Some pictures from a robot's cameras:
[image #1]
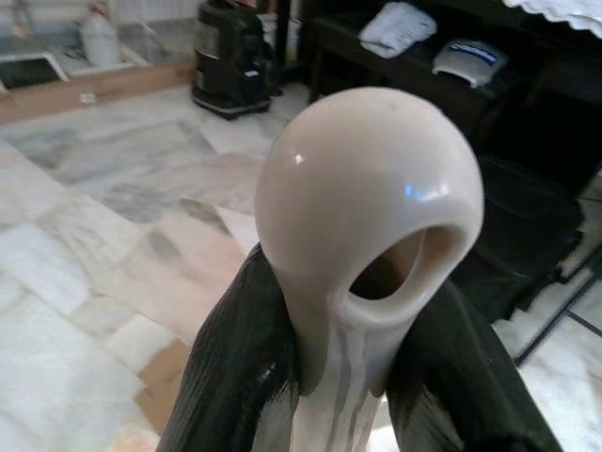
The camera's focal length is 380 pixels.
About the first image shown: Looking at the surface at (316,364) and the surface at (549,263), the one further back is the surface at (549,263).
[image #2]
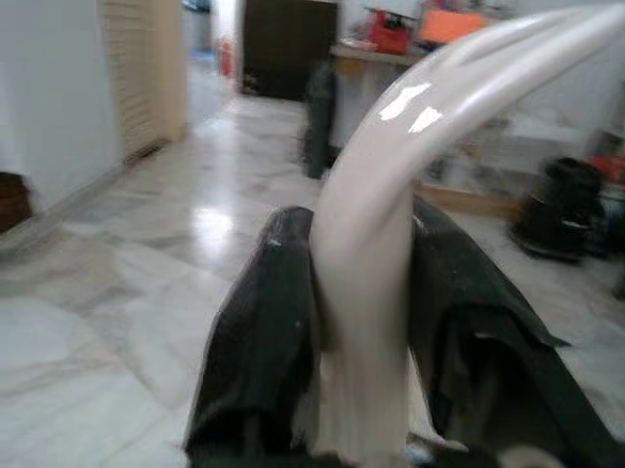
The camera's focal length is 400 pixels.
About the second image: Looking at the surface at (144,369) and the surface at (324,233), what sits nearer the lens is the surface at (324,233).
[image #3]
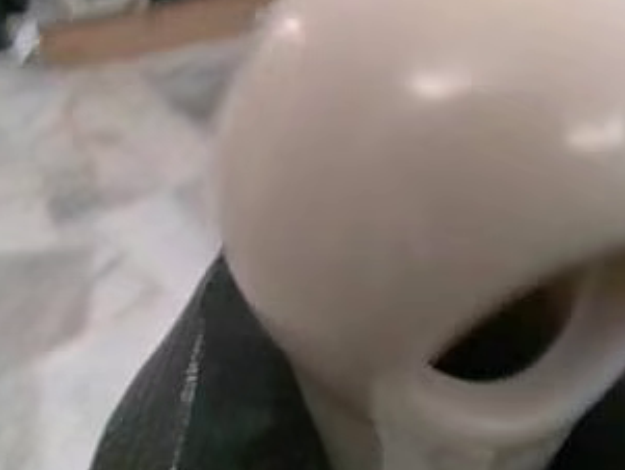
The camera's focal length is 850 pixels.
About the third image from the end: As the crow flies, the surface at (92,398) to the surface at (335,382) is 912 millimeters.
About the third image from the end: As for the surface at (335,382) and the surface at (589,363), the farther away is the surface at (589,363).
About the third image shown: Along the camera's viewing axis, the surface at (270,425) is 63 millimeters out.
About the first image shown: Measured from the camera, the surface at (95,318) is 901 millimeters away.
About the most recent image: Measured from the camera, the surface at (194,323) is 71 millimeters away.
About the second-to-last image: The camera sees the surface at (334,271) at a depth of 69 millimeters.
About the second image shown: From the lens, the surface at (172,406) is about 938 millimeters away.
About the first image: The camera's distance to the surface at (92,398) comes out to 793 millimeters.
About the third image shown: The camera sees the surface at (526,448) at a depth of 65 millimeters.
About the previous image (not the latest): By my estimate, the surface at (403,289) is 73 millimeters from the camera.
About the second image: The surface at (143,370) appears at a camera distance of 1010 millimeters.
